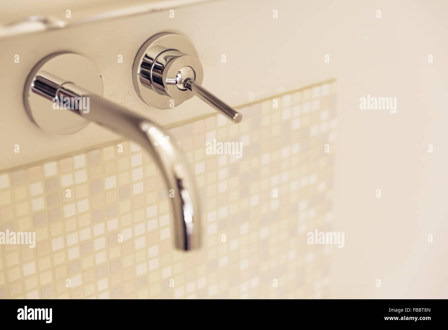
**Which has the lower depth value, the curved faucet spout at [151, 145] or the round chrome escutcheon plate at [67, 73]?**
curved faucet spout

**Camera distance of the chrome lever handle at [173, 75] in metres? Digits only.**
0.674

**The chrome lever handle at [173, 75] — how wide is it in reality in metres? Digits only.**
0.064

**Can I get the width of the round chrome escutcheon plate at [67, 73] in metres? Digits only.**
0.070

